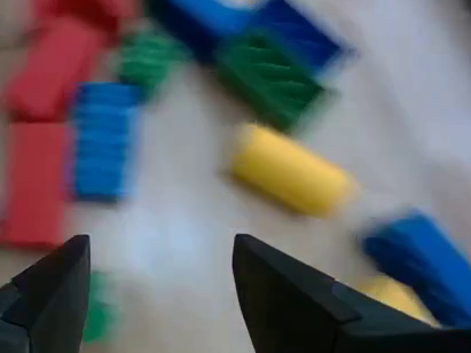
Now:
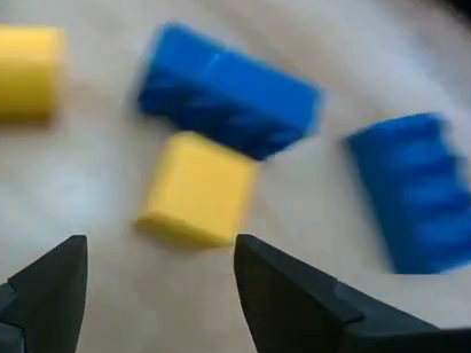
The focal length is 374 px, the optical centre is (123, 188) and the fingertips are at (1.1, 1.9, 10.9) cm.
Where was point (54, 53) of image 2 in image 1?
[342, 191]
